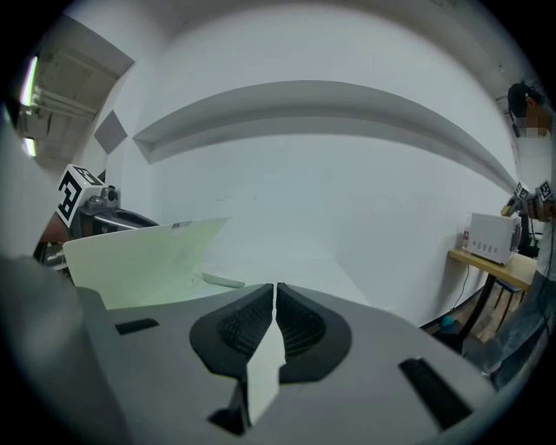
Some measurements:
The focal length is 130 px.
Q1. Is the spot at (169,133) set back farther from the camera than the spot at (367,136)?
A1. yep

Q2. I'd like to know the distance between the spot at (367,136) and the spot at (340,186).
A2. 29.4 cm

Q3. Is distance camera to the spot at (367,151) smaller than 20 cm?
A3. nope

Q4. How far is the spot at (312,252) to the spot at (169,133)?
A4. 104.5 cm

